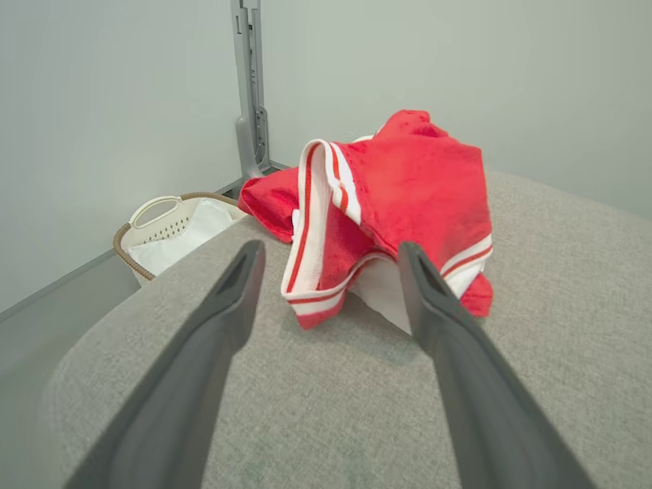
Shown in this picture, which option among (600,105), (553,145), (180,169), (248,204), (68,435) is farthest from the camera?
(180,169)

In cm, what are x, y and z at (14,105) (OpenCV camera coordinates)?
(-44.0, -19.6, 43.5)

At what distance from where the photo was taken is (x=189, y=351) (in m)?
0.07

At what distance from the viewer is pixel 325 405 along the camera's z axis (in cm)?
18.3

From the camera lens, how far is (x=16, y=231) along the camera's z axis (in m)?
0.50

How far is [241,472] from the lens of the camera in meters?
0.16

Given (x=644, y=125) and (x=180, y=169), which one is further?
(x=180, y=169)

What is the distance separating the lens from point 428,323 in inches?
3.14

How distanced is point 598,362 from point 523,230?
0.416 ft

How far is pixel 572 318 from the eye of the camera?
0.22 meters

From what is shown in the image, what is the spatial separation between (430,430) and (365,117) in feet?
2.41

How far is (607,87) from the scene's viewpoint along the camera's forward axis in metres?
0.52

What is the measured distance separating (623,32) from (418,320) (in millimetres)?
679

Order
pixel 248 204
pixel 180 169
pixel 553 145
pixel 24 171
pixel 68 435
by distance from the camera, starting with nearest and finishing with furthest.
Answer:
pixel 68 435 → pixel 248 204 → pixel 24 171 → pixel 553 145 → pixel 180 169

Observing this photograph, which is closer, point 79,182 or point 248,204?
point 248,204

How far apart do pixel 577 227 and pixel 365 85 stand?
1.910ft

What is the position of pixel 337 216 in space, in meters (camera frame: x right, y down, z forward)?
(0.007, -0.016, 0.185)

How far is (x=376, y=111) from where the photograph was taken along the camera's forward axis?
76.2 centimetres

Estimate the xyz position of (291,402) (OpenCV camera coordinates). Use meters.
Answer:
(-0.019, 0.087, 0.185)

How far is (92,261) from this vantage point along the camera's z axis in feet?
2.05

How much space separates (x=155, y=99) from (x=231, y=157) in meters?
0.26

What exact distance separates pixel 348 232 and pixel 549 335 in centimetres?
14.9
